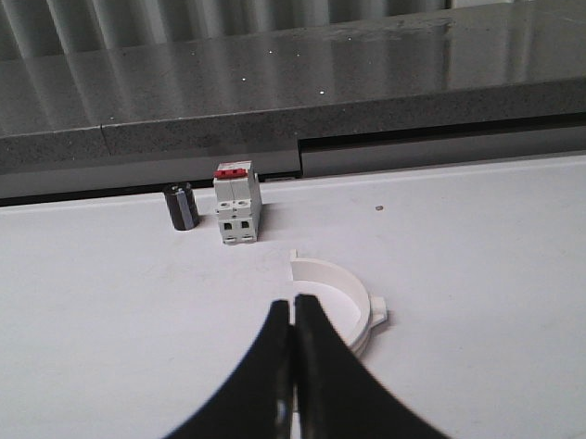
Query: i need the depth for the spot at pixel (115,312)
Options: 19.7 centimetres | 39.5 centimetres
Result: 39.5 centimetres
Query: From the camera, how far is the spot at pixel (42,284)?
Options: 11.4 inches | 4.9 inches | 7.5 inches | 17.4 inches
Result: 17.4 inches
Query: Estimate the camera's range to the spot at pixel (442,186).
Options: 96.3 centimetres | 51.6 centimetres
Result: 51.6 centimetres
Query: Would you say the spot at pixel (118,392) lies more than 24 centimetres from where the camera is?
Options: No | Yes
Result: Yes
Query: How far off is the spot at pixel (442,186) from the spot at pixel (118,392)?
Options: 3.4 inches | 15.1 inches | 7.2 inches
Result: 15.1 inches
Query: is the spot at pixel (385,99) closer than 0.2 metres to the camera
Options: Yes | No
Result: No
